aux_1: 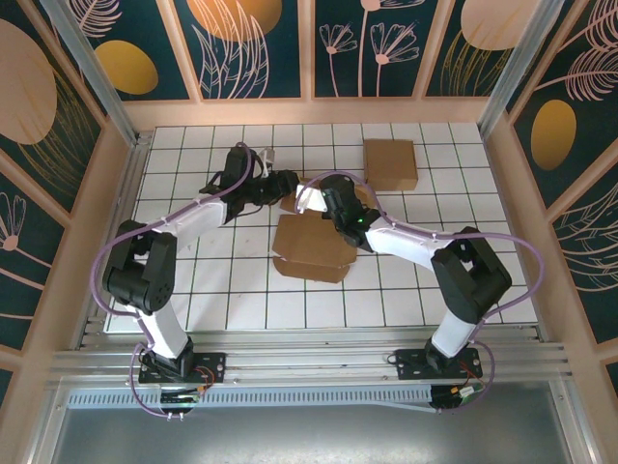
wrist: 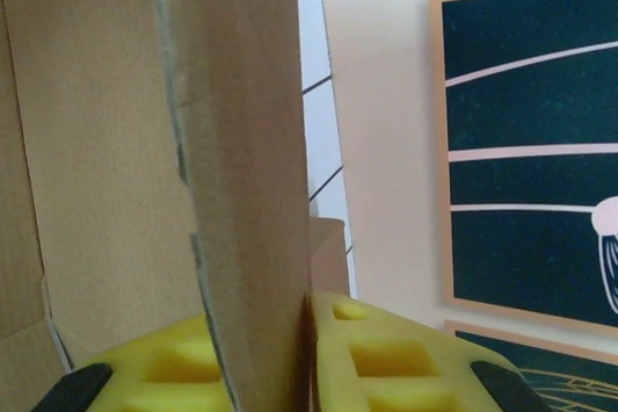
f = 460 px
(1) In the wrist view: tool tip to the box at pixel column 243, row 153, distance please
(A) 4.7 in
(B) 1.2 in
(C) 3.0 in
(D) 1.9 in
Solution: (D)
